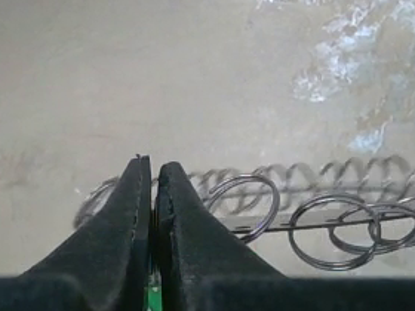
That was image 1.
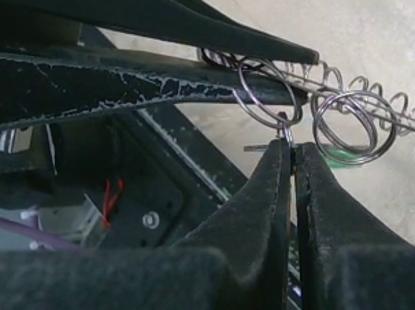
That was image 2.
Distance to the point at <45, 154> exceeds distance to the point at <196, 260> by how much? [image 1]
The point at <45, 154> sits 45.1 cm further back.
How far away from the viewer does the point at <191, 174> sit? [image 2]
I'd estimate 44.5 cm.
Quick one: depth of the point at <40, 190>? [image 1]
54.5 cm.
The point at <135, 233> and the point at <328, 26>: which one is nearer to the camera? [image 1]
The point at <135, 233> is in front.
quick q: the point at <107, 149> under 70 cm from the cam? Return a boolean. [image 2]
true
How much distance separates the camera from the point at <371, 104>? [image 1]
About 38.3 cm from the camera.
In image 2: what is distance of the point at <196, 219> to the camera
Depth: 43.5 cm.
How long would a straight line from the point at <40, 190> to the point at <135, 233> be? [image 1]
Approximately 47.1 cm.
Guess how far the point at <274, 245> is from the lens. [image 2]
8.1 cm, roughly.
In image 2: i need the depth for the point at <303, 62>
Somewhere near 15.0 cm.
